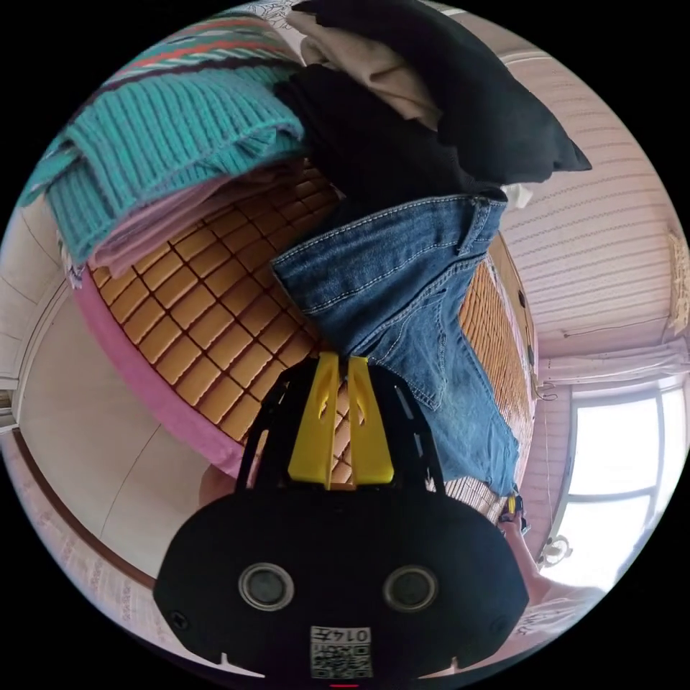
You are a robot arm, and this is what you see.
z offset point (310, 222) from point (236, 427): 0.073 meters
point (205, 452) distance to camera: 0.180 meters
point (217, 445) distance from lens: 0.180 meters
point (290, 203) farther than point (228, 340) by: 0.052 meters
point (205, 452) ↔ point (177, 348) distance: 0.121 meters
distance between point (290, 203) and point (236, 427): 0.301 meters
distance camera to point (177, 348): 0.156 meters
